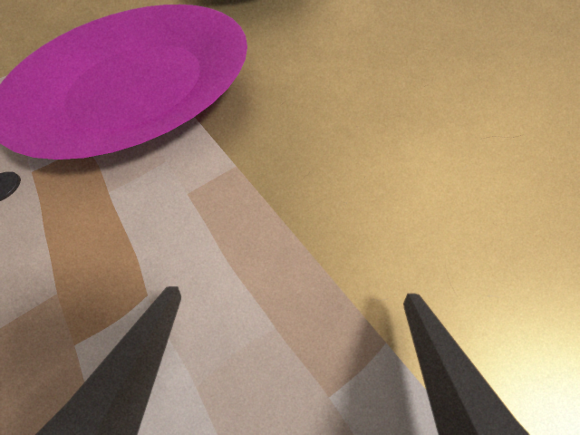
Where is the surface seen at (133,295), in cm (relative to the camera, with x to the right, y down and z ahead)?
(-7.1, 3.5, 12.6)

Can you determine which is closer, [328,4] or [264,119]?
[264,119]

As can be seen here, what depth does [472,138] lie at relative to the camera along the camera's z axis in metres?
0.16

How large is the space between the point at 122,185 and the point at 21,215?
0.188 feet

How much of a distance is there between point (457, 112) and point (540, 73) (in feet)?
0.22

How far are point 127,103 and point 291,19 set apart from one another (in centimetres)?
15.8

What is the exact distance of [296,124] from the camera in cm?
17.7

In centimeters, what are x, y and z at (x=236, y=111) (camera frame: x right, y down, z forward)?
(-3.6, -7.2, 18.9)

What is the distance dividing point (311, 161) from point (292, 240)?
5.2 cm

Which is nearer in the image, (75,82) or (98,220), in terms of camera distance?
(98,220)

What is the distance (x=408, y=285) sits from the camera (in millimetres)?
119

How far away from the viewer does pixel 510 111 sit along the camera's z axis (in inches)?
6.52

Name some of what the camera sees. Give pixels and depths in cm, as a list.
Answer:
- plate [119,81]: 21.2 cm

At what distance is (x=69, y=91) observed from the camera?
8.30 inches

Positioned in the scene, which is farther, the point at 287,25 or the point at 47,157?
the point at 287,25

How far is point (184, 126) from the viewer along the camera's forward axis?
18.4cm

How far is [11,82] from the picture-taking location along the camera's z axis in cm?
20.1

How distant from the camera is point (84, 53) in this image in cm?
22.8
